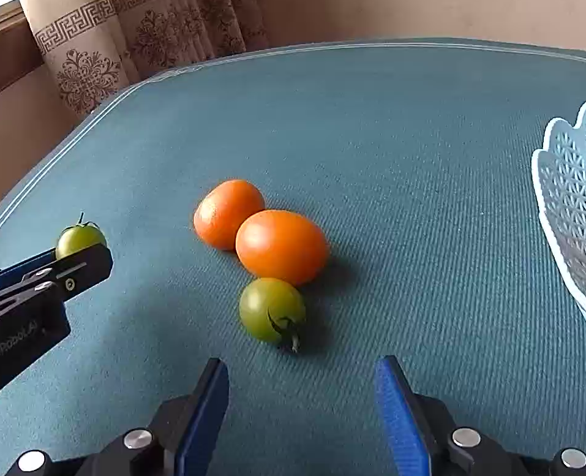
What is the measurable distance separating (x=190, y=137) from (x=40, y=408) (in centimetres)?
26.0

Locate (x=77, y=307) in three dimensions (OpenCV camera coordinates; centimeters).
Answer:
(-13.9, 4.2, 21.2)

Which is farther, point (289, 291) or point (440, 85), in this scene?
point (440, 85)

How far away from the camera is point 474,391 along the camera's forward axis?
0.126 m

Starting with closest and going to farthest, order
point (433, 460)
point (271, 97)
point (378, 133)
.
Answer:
1. point (433, 460)
2. point (378, 133)
3. point (271, 97)

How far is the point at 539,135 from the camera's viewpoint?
23.4cm

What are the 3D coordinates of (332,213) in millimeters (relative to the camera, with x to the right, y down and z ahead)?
(23, -14, 219)

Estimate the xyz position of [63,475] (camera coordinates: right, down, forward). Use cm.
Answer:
(-5.3, 5.2, 6.1)

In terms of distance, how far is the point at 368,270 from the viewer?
18.3 centimetres

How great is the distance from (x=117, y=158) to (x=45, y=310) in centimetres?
28.5

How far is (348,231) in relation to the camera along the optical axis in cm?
20.6

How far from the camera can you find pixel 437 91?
1.013ft

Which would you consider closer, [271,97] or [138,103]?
[271,97]

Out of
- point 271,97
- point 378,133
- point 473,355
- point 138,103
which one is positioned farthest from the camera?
point 138,103

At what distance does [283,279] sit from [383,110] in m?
0.197

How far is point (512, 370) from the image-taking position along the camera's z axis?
127 mm

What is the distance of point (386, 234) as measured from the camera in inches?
7.78

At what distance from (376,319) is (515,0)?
1414mm

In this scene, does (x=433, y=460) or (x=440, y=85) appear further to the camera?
(x=440, y=85)

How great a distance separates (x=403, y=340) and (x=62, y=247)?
0.573 feet

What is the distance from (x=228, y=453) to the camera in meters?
0.132

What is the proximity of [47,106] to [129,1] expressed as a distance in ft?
0.910

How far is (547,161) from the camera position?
14.0 centimetres
